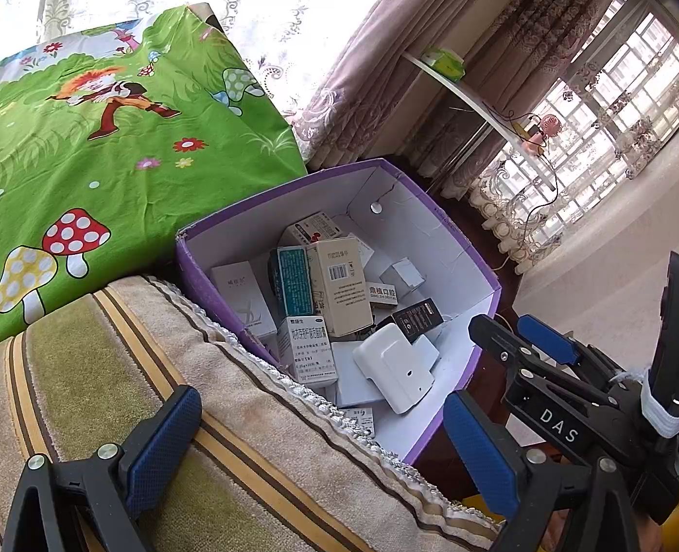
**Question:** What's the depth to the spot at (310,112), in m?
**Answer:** 1.022 metres

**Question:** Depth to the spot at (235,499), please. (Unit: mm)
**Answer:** 68 millimetres

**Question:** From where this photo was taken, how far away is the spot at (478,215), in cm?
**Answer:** 169.1 centimetres

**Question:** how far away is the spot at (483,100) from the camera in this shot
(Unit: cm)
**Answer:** 96.8 centimetres

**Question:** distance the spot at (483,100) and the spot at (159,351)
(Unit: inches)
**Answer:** 52.0 inches

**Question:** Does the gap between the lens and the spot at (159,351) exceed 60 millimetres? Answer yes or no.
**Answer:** yes

